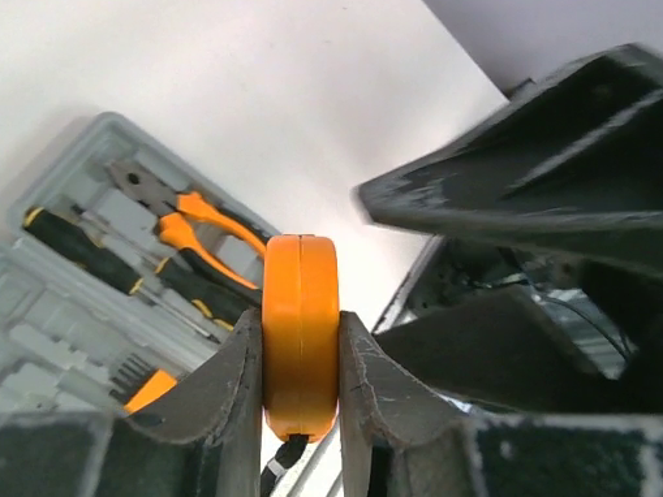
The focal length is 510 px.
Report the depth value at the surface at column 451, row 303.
51.9 centimeters
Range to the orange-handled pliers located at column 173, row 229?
37.7 centimeters
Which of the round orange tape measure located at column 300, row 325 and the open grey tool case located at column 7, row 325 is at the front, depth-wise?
the round orange tape measure
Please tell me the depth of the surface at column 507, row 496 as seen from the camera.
3.3 centimeters
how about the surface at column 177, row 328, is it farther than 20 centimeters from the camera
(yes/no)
yes
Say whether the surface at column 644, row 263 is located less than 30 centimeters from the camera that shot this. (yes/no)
yes
